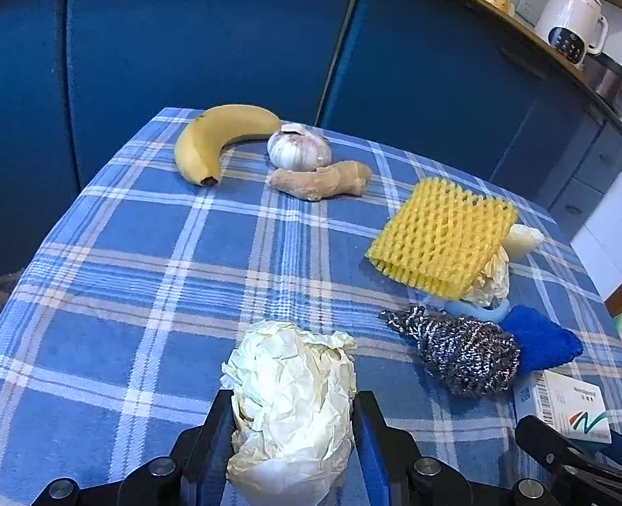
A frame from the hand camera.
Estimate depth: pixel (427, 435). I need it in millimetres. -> ~155 mm
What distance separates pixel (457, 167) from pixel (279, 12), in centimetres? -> ~49.1 cm
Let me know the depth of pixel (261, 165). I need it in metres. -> ~0.303 m
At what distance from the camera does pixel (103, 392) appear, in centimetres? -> ~13.0 cm
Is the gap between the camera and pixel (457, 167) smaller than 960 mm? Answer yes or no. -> yes
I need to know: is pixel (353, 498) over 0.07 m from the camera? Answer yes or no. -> yes
